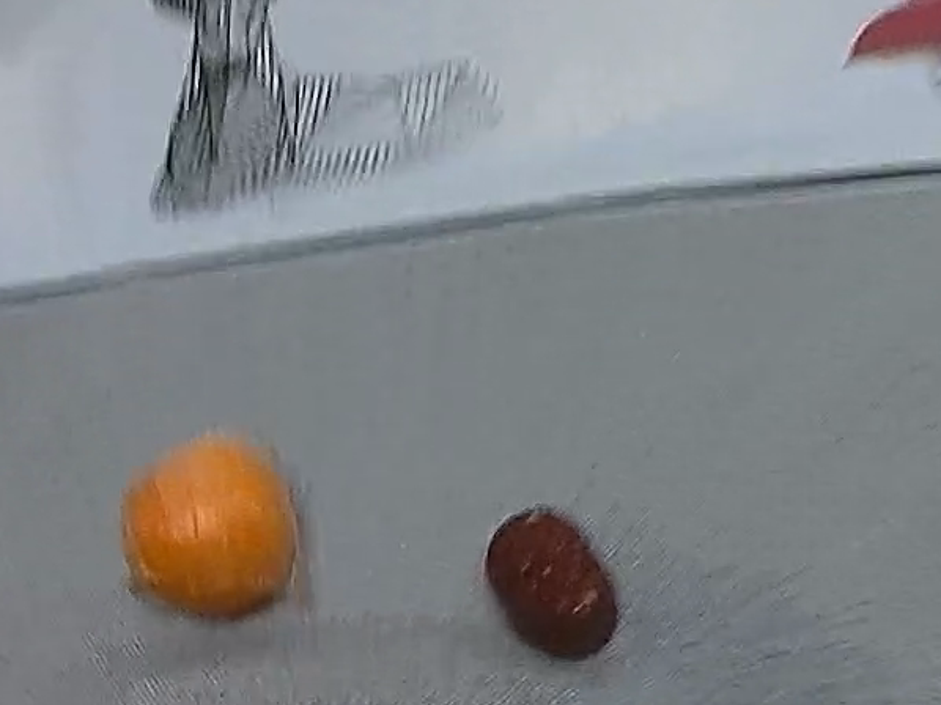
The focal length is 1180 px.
If things can only be pushed leftward in the camera's view, which of the date or the orange fruit at (211, 545) should be pushed to widen the gap between them?
A. the orange fruit
B. the date

A.

Someone behind the camera has a finger on the date. Should I tell them to slide it left or right to reach the orange fruit at (211, 545)?
A. left
B. right

A.

